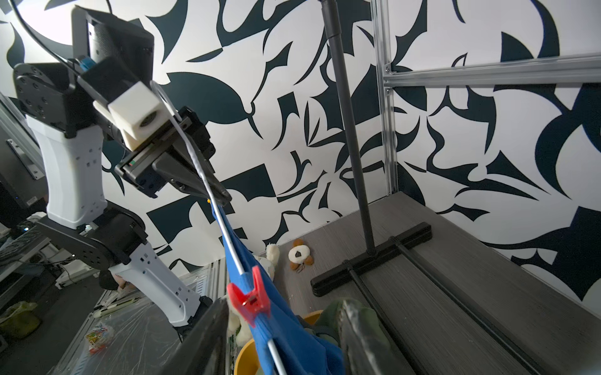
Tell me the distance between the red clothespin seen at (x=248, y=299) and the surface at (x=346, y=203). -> Around 78.6 centimetres, point to point.
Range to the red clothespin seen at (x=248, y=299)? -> 13.5 centimetres.
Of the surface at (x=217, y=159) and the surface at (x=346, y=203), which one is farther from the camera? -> The surface at (x=346, y=203) is deeper.
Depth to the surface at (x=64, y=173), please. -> It's about 31.1 centimetres away.
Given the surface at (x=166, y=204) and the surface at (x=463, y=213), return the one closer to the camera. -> It's the surface at (x=463, y=213).
